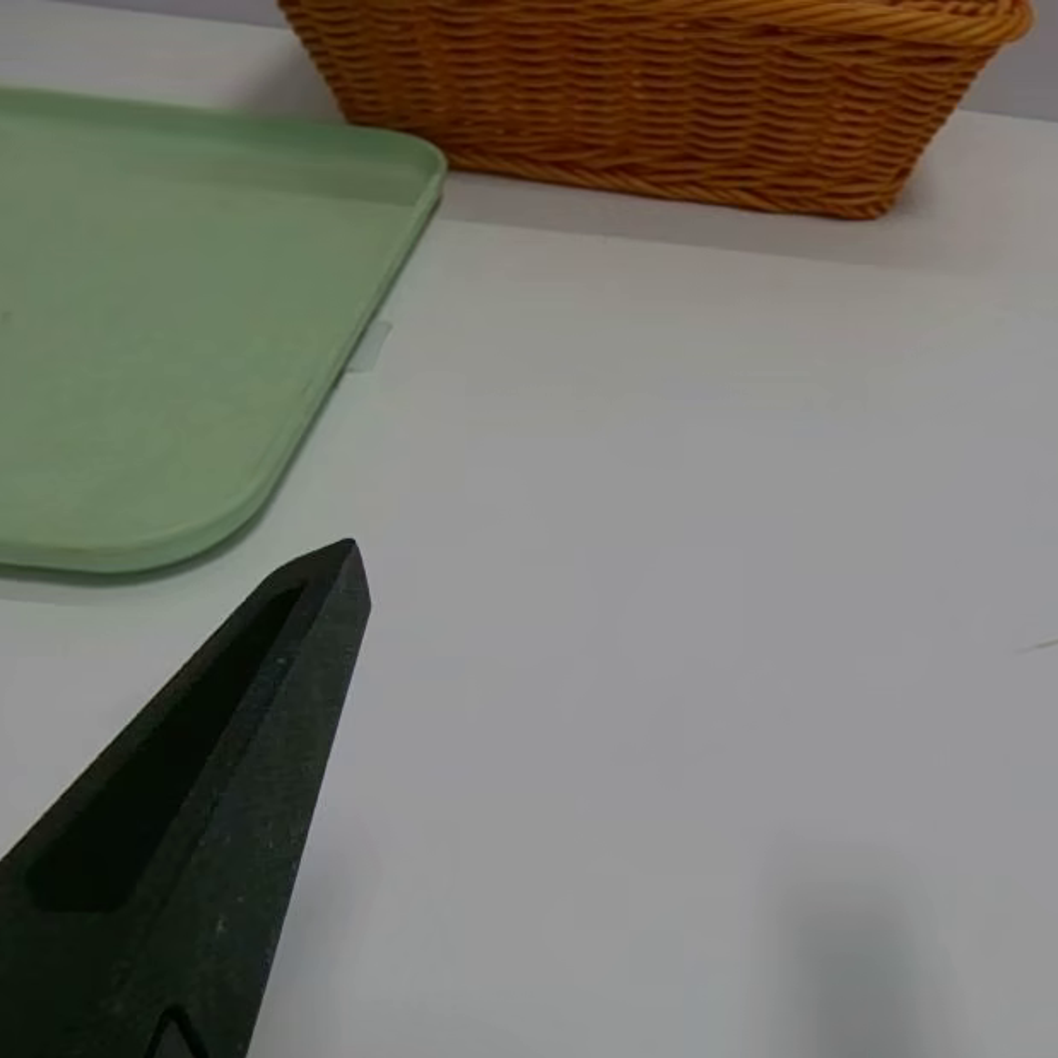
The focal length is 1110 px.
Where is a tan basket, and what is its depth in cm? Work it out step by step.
Position in the image: (667, 93)
Edge pixels: (340, 110), (954, 110)
Span in pixels = 954 - 340 = 614 px
Real span: about 23.6 cm
Distance from the camera = focal length * real span / span in pixels = 1110 * 23.6 / 614 = 42.7 cm
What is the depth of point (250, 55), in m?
0.517
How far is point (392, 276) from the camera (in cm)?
37.0
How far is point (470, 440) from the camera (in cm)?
30.9
